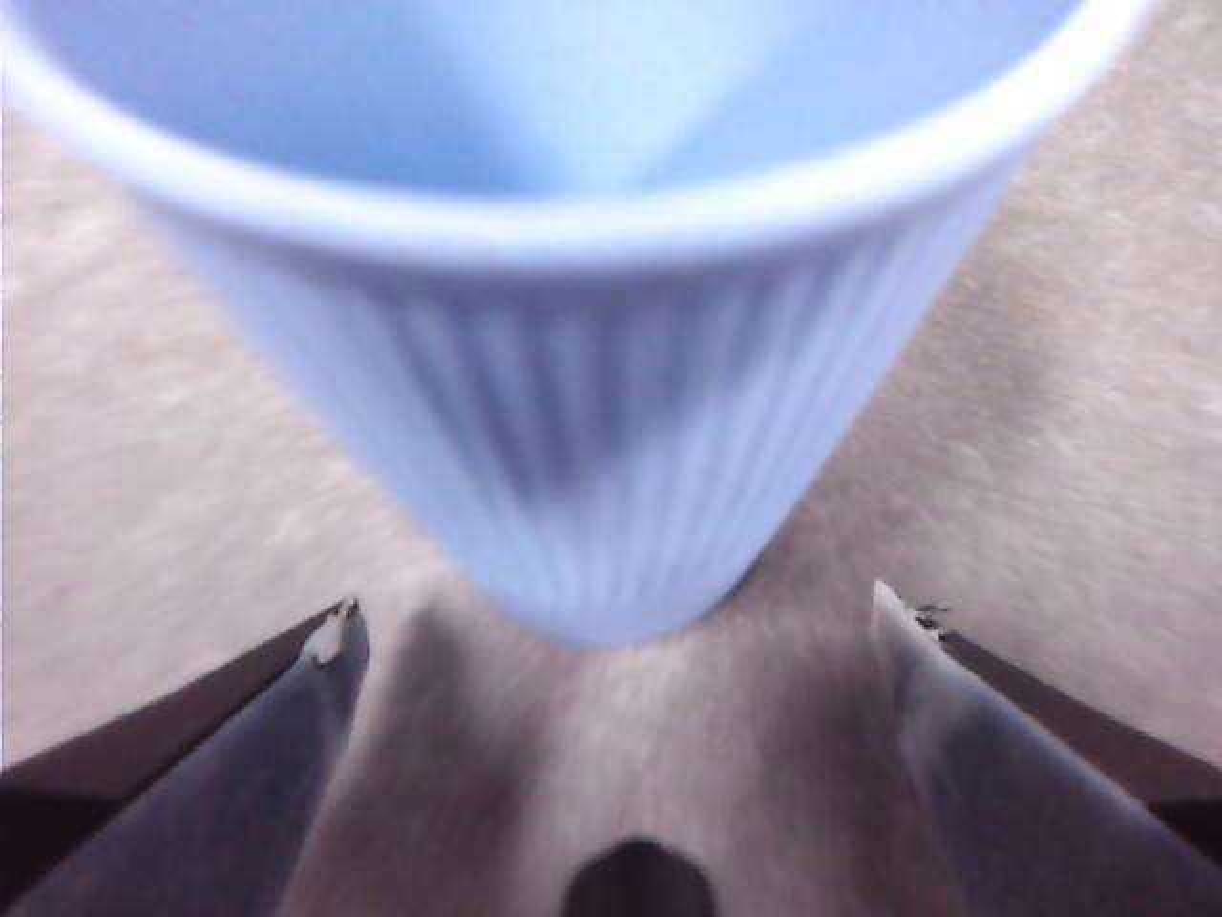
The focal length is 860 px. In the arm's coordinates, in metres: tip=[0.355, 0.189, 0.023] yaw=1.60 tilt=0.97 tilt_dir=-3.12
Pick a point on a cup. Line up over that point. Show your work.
Cup: pixel (575, 383)
Where the gripper would land: (625, 622)
Error right in the picture ≈ -0.005 m
Error up in the picture ≈ -0.020 m, after correcting for the viewing angle (in raw pixels, the point is above the landing spot)
Picture right, in the arm's axes = (cos(yaw), sin(yaw)) = (cos(1.60), sin(1.60)) = (-0.029, 1.000)
Picture up, in the arm's axes = (-sin(yaw), cos(yaw)) = (-1.000, -0.029)
Move = error right × picture right + error up × picture up = -0.005 × (-0.029, 1.000) + (-0.020) × (-1.000, -0.029) = (0.020, -0.004) m
New position = tip + move = (0.355, 0.189) + (0.020, -0.004) = (0.375, 0.185) m
Distance to move = √(0.020² + (-0.004)²) = 0.02040 m
Lined up already (within 0.02 m)? 0.02040 ≥ 0.02, so no
